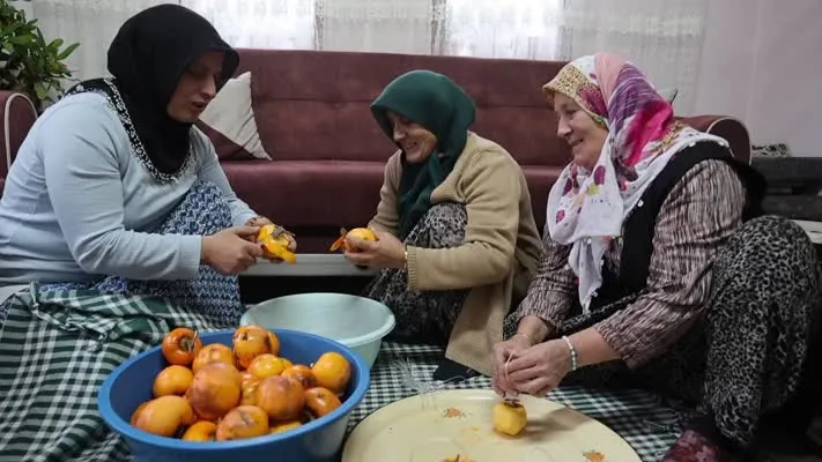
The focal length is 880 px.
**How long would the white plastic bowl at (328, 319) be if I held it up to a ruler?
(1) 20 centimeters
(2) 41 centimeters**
2

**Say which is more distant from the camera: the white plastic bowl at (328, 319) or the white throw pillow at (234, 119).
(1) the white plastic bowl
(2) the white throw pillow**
2

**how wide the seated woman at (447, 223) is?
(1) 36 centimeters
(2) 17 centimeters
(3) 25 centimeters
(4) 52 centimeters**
4

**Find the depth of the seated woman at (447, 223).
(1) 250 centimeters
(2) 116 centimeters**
1

